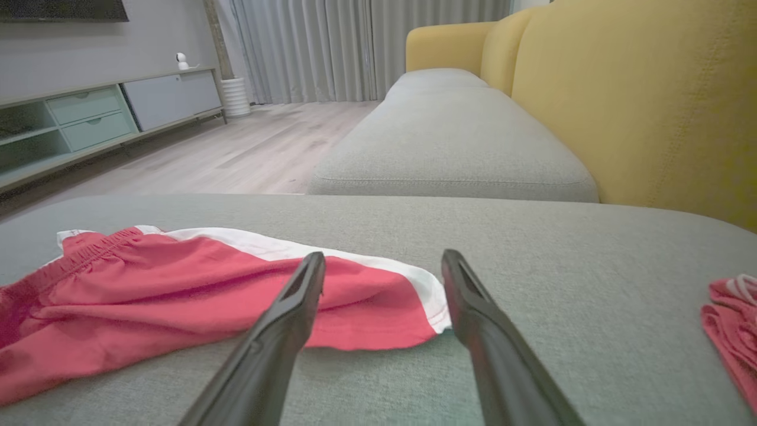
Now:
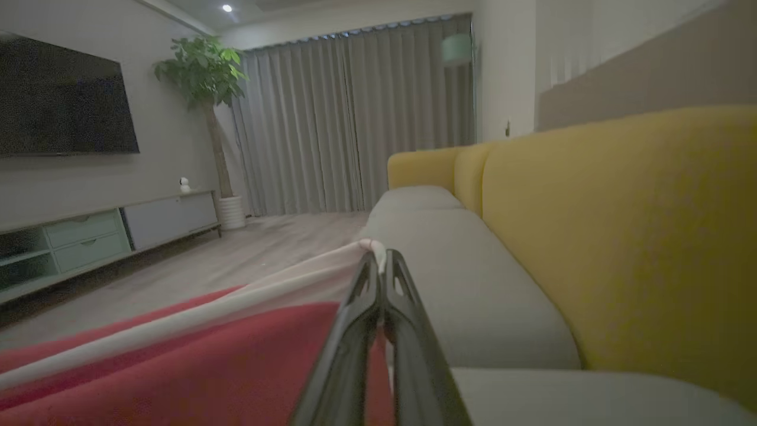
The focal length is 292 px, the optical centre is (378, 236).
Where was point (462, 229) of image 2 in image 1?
[490, 101]
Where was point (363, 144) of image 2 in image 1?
[378, 17]
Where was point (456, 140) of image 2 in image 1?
[487, 21]
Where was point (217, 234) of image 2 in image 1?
[223, 121]
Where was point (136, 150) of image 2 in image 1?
[124, 17]
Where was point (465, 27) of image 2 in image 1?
out of view
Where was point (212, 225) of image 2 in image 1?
[216, 109]
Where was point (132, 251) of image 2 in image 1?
[140, 132]
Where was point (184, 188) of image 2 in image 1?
[182, 65]
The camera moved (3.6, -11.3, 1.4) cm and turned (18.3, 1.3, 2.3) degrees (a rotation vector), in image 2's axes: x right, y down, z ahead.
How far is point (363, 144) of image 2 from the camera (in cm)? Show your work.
Same point in image 1: (378, 17)
Lens distortion: small
With the camera's turn undone = (378, 17) rotated by (-18.3, -1.3, -2.3) degrees = (366, 138)
Shift in y = 138 - 144 = -6 px, too small to triangulate
Depth by eye ~ 357.2 cm
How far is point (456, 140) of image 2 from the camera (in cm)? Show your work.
Same point in image 1: (487, 21)
Lens distortion: small
With the camera's turn undone = (487, 21) rotated by (-18.3, -1.3, -2.3) degrees = (458, 139)
Shift in x = 458 - 456 = 2 px, too small to triangulate
Depth by eye ~ 342.7 cm
